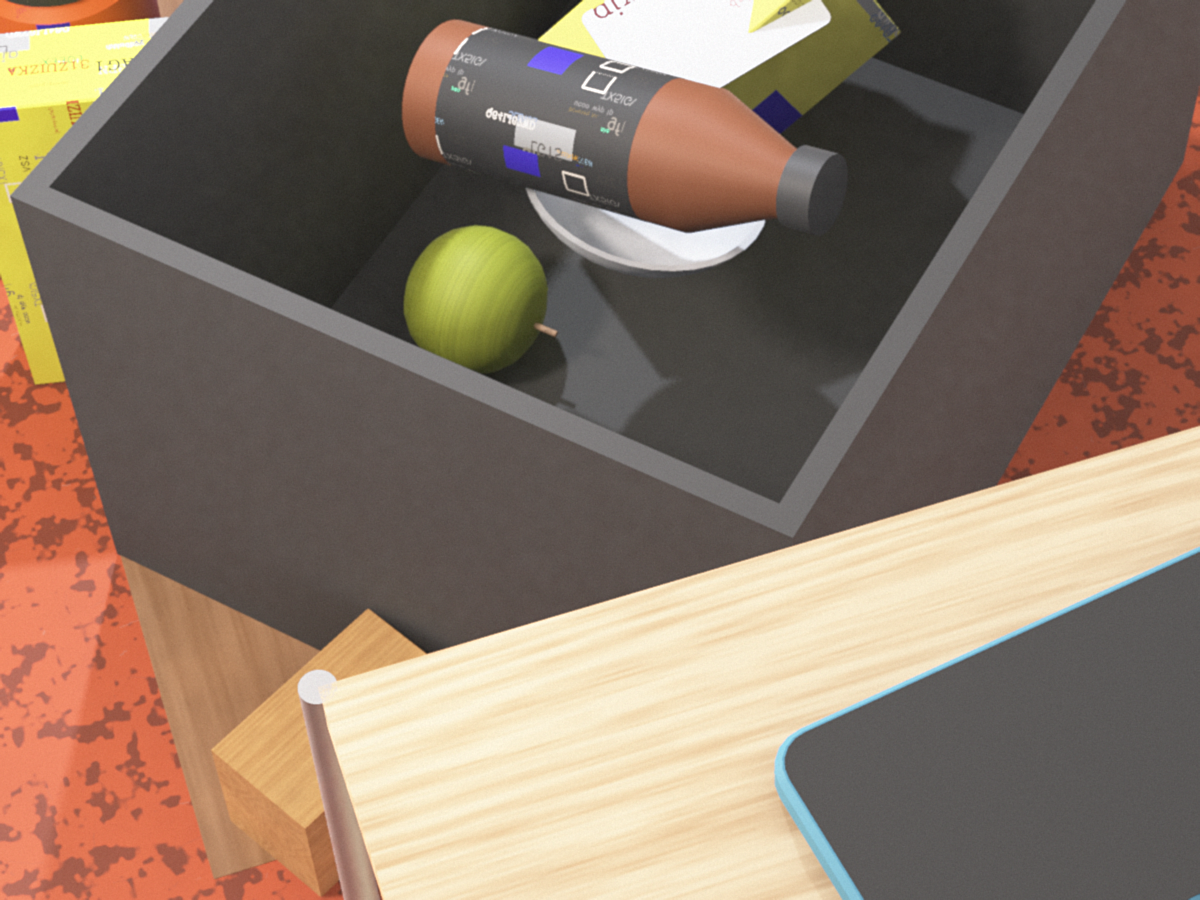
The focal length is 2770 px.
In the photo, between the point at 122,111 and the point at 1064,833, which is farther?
the point at 122,111

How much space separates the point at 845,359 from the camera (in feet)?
3.843

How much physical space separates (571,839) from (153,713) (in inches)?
20.80

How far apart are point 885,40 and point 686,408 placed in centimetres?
17.4

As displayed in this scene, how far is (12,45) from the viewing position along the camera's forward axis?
106.2cm

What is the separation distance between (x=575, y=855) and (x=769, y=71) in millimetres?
605

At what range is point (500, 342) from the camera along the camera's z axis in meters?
1.134

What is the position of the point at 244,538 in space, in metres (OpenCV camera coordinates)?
(-0.135, 0.034, 1.055)

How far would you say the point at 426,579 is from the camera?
3.291 feet

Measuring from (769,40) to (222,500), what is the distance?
284 mm

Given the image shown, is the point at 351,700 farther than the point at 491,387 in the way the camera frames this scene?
No

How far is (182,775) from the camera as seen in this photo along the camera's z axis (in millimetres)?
1065

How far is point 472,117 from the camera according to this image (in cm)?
102.9

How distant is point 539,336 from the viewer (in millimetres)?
1183

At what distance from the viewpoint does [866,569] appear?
619 mm

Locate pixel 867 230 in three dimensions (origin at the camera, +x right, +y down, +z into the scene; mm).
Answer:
(117, -96, 1213)

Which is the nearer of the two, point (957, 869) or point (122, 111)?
point (957, 869)
